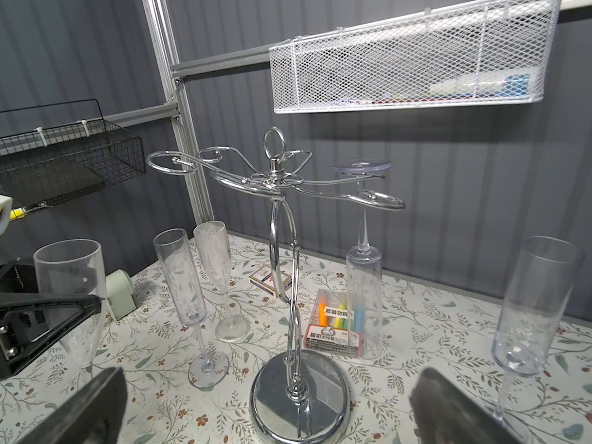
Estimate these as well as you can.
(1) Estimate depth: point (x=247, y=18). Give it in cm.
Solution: 65.2 centimeters
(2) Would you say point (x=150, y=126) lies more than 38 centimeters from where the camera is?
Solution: yes
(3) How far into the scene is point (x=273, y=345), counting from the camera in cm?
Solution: 53.7 centimeters
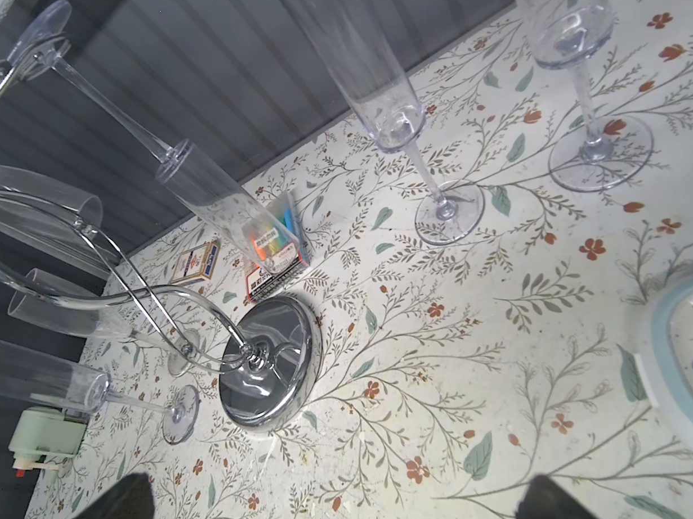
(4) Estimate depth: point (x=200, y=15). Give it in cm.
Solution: 50.8 centimeters
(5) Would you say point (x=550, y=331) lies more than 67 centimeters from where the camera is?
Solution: no
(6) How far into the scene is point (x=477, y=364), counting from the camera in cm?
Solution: 30.3 centimeters
